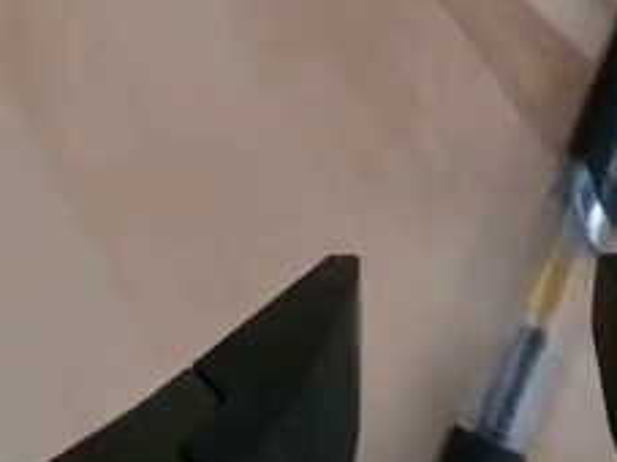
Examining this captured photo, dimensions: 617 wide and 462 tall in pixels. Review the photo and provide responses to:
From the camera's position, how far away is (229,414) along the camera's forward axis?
68mm

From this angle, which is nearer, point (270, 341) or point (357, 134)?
point (270, 341)

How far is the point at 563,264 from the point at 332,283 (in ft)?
0.18

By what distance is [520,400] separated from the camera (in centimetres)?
12.8

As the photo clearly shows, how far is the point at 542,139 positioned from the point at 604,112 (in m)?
0.01

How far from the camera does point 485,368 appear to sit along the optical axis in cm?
13.3

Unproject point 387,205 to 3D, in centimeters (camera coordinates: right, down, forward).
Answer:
(1.4, -0.4, 14.8)

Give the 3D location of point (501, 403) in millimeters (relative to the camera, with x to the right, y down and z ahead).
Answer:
(28, 24, 126)

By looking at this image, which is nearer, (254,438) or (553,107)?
(254,438)

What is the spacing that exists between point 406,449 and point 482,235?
0.04m

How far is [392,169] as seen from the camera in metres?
0.15

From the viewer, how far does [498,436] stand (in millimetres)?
124

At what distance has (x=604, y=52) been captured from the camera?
13.5 cm

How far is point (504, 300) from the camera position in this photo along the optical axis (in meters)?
0.14

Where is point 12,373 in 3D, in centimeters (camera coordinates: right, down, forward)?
(-5.0, 2.4, 16.1)

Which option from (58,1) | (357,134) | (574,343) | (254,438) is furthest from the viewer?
(58,1)

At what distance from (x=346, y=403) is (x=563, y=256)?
59 millimetres

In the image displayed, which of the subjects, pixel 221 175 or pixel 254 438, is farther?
pixel 221 175

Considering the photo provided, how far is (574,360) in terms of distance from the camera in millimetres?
130

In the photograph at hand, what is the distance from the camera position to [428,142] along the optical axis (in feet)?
0.49

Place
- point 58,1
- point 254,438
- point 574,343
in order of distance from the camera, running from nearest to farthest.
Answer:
point 254,438, point 574,343, point 58,1

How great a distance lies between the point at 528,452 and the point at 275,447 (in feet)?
0.25

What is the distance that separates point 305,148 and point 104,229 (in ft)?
0.13
